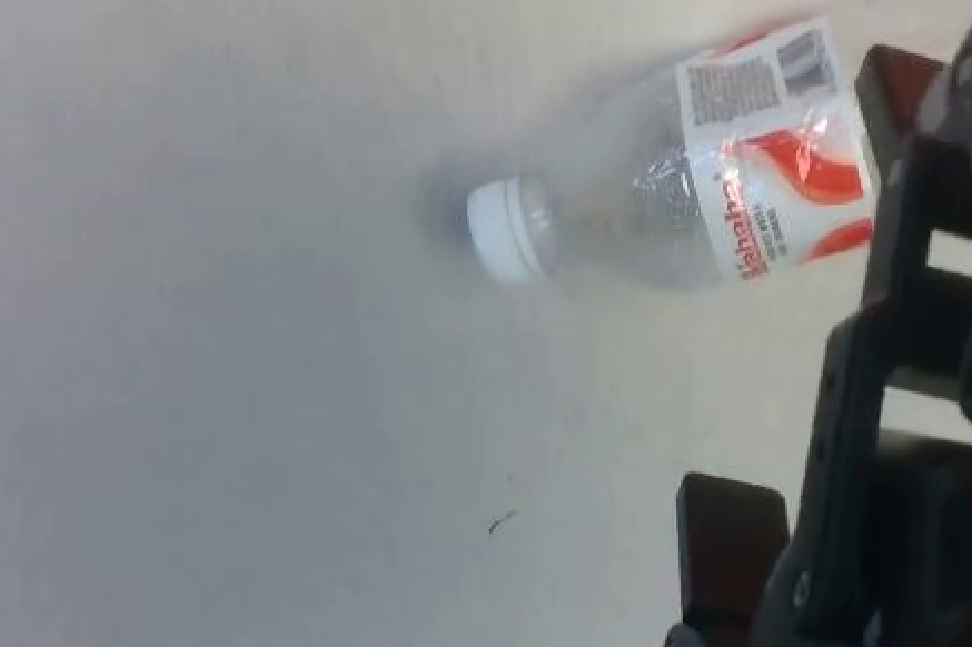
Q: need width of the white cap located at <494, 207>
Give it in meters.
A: Looks like 0.018 meters.
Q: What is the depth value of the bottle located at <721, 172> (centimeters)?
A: 38.3 centimeters.
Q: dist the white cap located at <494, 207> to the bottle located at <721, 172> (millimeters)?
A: ~76 millimeters
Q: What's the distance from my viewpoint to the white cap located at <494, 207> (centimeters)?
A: Roughly 41.6 centimeters from the viewpoint.
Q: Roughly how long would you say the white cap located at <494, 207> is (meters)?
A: Looks like 0.032 meters.
